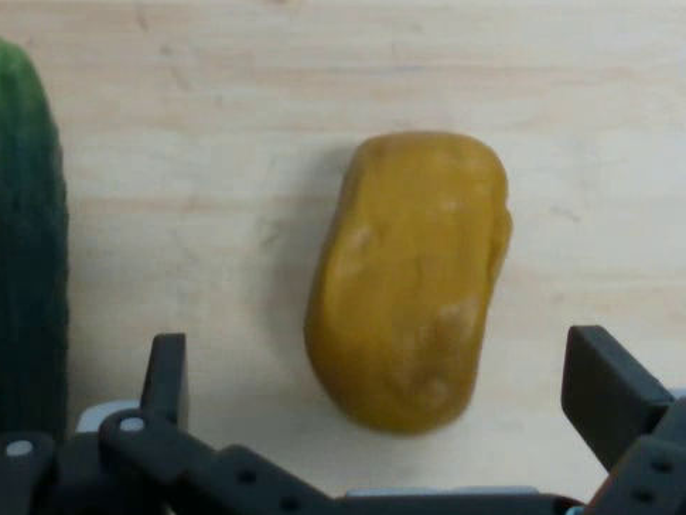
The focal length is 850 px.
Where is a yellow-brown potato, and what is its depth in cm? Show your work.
Location: (410, 280)
Opposite edges: (370, 427), (443, 132)
Apparent span = √((443 - 370)² + (427 - 132)²) = 304 px
Physical span ≈ 8.2 cm
Distance = focal length × physical span / apparent span = 850 × 8.2 / 304 = 22.9 cm
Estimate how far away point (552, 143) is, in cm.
27.4
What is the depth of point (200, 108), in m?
0.273
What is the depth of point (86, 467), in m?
0.134
